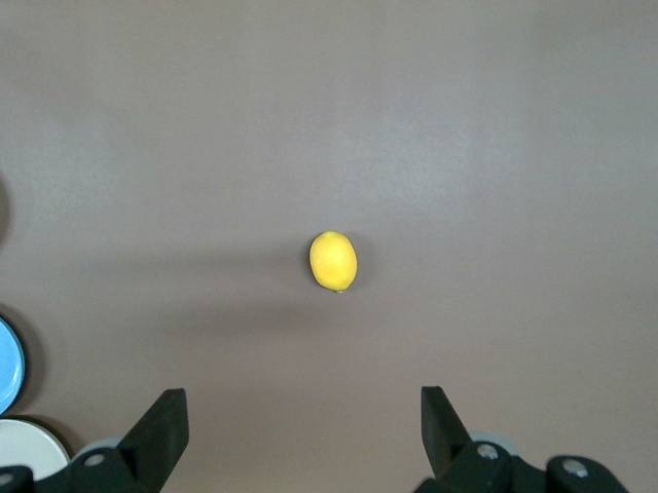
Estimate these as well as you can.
Input: Depth to the small dimpled yellow lemon at (333, 260), please.
Output: Measured from the camera, the small dimpled yellow lemon at (333, 260) is 54.8 centimetres away.
Input: How far should the hand move laterally to line up with the small dimpled yellow lemon at (333, 260)?
Output: Measured sideways from the fingers, the position of the small dimpled yellow lemon at (333, 260) is 1.7 centimetres right.
